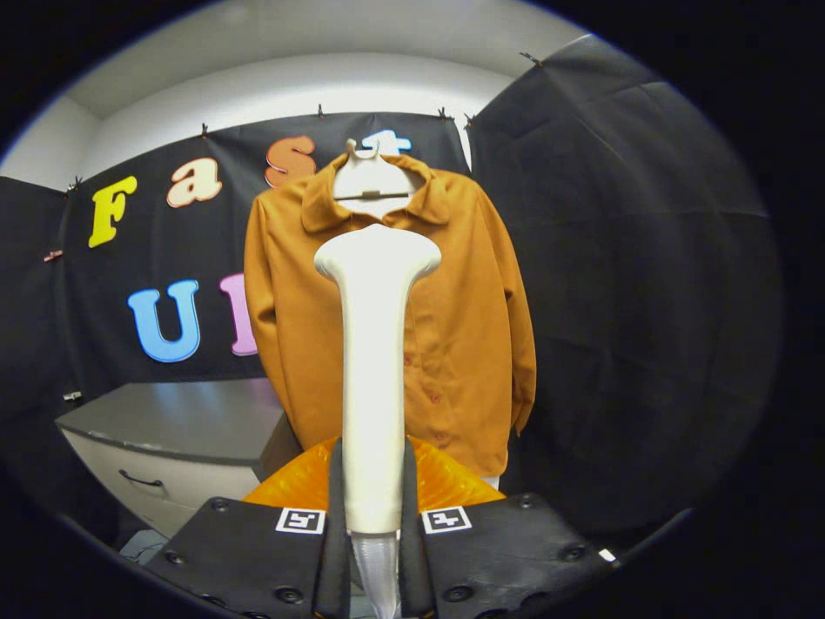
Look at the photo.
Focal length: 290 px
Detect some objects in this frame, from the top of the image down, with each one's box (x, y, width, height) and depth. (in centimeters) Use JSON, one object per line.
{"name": "blue letter", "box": [362, 130, 50, 25], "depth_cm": 98.7}
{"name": "orange letter", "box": [265, 136, 51, 52], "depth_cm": 90.8}
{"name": "white garment hanger", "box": [333, 139, 88, 62], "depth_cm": 42.9}
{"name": "brown shirt", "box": [244, 154, 292, 323], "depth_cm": 42.9}
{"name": "yellow letter", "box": [167, 158, 55, 49], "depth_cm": 83.0}
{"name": "pink letter", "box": [219, 273, 39, 83], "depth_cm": 90.1}
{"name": "blue letter", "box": [127, 279, 72, 84], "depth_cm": 80.9}

